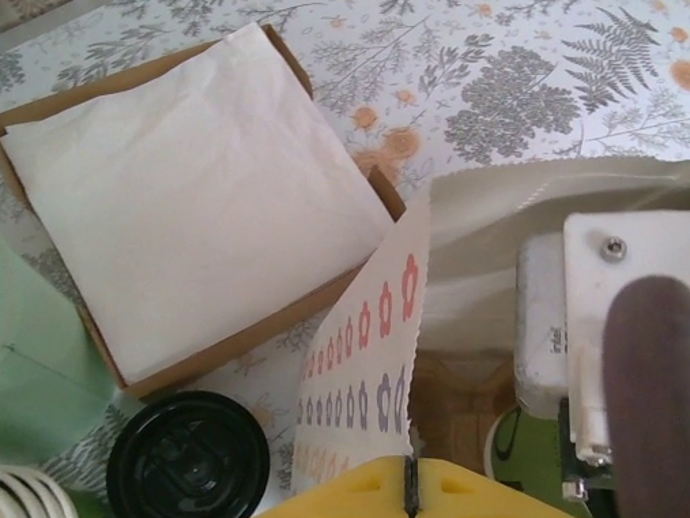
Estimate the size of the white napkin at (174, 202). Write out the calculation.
True size ≈ 19.4 cm
Edge pixels: (66, 260), (326, 123)
Apparent size = √((326 - 66)² + (260 - 123)²) = 294 px
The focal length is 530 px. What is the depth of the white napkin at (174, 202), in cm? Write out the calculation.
Distance = focal length · true size / apparent size = 530 · 19.4 / 294 = 35.0 cm
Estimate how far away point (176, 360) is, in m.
0.313
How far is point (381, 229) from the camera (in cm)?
36.3
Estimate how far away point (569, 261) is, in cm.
11.6
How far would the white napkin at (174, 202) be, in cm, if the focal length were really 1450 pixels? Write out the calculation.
Distance = focal length · true size / apparent size = 1450 · 19.4 / 294 = 95.7 cm
